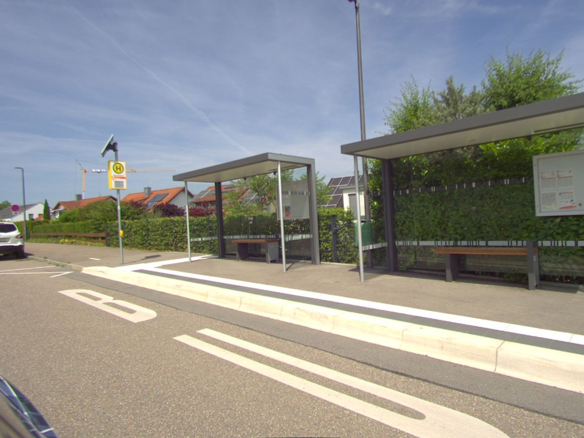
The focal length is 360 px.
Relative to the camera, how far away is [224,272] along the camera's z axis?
29.1ft

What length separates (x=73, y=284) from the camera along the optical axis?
30.4 ft

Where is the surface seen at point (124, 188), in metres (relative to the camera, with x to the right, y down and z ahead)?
(-5.25, -0.94, 11.64)

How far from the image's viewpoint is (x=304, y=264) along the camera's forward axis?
9.32m

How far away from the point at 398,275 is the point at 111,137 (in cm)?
928

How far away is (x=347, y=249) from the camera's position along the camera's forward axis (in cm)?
1005

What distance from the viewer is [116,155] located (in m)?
11.6

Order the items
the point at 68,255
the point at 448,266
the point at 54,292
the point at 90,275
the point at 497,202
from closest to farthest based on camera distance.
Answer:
the point at 497,202 < the point at 448,266 < the point at 54,292 < the point at 90,275 < the point at 68,255

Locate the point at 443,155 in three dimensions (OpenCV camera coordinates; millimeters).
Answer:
(3011, -1220, 7115)

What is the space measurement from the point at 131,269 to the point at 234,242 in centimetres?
291

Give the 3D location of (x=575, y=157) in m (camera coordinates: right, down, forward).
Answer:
(4.36, -0.91, 5.45)

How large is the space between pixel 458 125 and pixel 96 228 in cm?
2075

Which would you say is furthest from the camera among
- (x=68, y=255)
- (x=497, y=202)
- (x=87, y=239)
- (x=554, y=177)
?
(x=87, y=239)

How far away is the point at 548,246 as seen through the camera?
5753 mm

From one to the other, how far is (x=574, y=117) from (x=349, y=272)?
15.6ft

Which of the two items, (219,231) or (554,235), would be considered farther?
(219,231)

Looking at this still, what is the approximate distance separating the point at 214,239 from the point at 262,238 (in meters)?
1.94

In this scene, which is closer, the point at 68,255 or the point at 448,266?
the point at 448,266

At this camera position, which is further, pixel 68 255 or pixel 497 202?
pixel 68 255

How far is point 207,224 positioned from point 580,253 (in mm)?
10955

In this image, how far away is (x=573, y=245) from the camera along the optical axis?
219 inches

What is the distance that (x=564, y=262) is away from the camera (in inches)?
226

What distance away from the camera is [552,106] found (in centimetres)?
437
